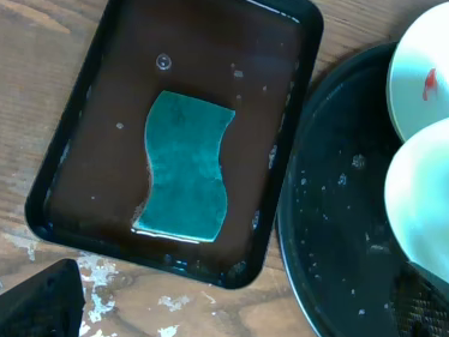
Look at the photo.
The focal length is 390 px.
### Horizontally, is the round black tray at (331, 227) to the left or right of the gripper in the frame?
right

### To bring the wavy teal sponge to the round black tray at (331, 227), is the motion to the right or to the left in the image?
right

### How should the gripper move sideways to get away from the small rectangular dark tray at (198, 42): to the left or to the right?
right

